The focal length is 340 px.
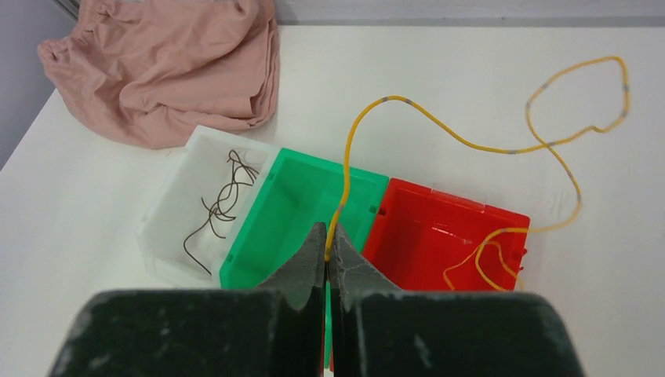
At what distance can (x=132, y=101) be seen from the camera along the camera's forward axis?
1.697ft

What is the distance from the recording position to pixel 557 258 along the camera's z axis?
32.4cm

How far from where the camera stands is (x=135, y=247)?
1.484ft

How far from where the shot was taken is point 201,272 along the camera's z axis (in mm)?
411

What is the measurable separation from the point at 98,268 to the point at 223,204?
0.196 meters

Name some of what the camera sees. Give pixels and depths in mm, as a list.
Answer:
- red bin (459,206): 290 mm
- table (439,55): 453 mm

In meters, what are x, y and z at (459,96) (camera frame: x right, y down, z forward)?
(0.161, -0.115, 0.420)

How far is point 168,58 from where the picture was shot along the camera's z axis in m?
0.519

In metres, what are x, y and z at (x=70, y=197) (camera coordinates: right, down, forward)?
(-0.402, 0.012, 0.519)

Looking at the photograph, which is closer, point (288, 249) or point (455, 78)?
point (288, 249)

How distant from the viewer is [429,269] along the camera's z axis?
0.346 meters

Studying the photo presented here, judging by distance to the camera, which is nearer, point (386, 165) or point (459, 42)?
point (386, 165)

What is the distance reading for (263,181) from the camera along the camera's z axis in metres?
0.349

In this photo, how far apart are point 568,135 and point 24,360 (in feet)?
2.316

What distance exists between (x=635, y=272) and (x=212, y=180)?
45.8 cm

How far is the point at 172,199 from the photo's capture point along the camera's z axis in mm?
390

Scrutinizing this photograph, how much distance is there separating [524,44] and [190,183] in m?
0.451

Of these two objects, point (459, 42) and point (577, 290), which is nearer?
point (577, 290)
